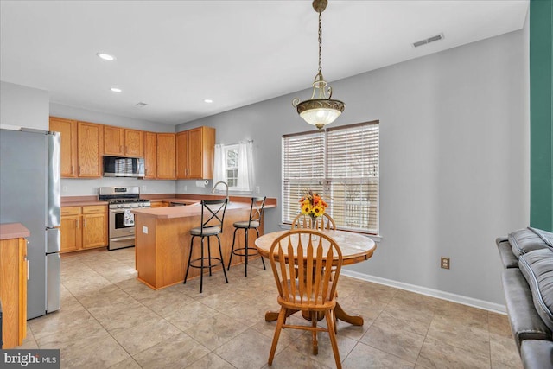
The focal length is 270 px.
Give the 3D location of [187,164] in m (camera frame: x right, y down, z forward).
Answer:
(-1.88, -0.42, 5.66)

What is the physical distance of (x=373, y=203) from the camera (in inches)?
131

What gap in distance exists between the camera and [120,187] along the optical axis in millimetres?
5465

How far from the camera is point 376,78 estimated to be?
326 centimetres

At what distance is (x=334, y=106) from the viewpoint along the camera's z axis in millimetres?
2031

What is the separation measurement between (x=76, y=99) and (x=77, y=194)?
5.70 ft

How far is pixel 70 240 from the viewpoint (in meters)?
4.46

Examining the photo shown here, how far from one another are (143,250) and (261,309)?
68.7 inches

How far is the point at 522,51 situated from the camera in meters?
2.42

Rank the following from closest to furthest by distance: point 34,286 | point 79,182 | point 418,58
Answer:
point 34,286
point 418,58
point 79,182

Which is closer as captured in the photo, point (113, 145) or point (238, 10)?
point (238, 10)

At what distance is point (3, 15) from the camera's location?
2246 mm

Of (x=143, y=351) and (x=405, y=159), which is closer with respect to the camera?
(x=143, y=351)

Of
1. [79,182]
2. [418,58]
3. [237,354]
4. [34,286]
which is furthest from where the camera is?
[79,182]

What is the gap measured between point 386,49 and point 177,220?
120 inches

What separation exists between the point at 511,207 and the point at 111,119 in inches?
251

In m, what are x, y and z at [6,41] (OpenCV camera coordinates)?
(-2.67, -1.41, 2.64)

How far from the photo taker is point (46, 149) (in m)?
2.42

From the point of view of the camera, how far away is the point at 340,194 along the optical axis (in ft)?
11.9

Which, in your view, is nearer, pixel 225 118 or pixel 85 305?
pixel 85 305

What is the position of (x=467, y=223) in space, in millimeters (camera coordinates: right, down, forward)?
(1917, 391, 2688)

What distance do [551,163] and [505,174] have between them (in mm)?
563

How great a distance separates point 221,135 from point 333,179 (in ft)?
8.58
